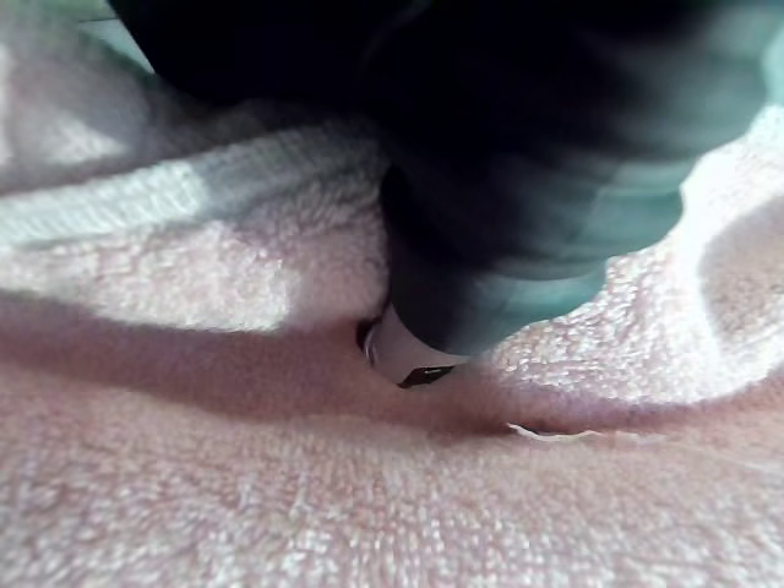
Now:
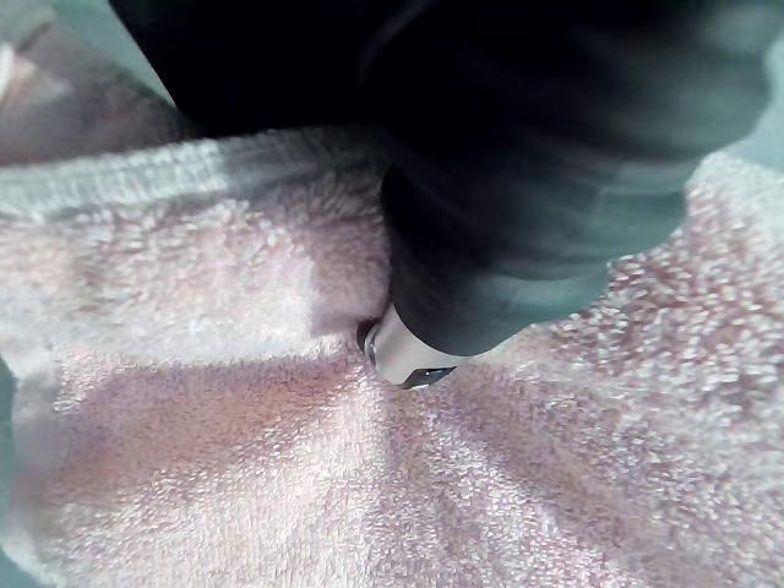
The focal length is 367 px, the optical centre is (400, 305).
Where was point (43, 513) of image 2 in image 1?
out of view
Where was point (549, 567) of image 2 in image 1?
out of view
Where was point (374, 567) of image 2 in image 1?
out of view
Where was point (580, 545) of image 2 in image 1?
out of view
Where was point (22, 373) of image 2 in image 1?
out of view
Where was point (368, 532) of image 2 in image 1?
out of view
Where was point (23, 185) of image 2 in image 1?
out of view
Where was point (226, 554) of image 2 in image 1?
out of view
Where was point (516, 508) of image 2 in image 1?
out of view
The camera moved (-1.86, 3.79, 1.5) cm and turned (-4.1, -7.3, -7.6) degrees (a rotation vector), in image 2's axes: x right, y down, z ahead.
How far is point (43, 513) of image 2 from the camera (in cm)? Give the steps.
Same point in image 1: out of view, so can't triangulate
Depth: about 10.5 cm
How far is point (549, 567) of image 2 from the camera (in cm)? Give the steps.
Same point in image 1: out of view, so can't triangulate
Depth: about 10.0 cm
